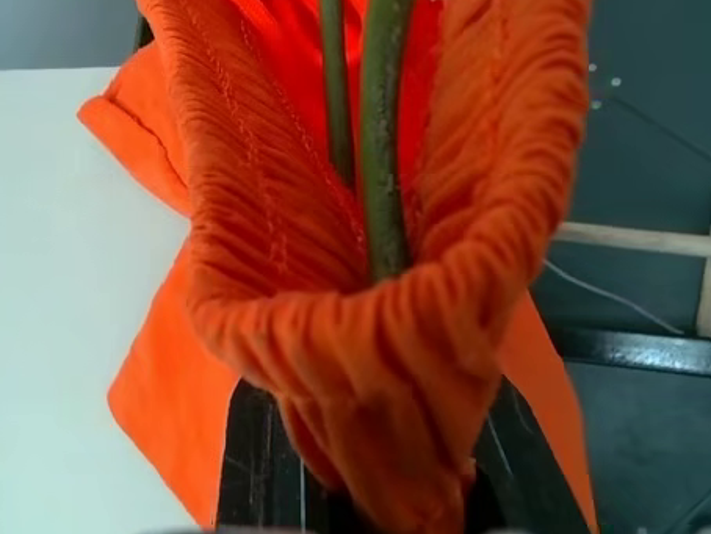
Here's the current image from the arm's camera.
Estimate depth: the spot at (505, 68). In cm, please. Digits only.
6.7
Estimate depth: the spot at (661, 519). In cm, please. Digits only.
94.5
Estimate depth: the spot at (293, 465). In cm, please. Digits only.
6.4
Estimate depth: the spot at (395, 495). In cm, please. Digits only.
6.4
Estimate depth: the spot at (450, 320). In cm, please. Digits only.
5.9
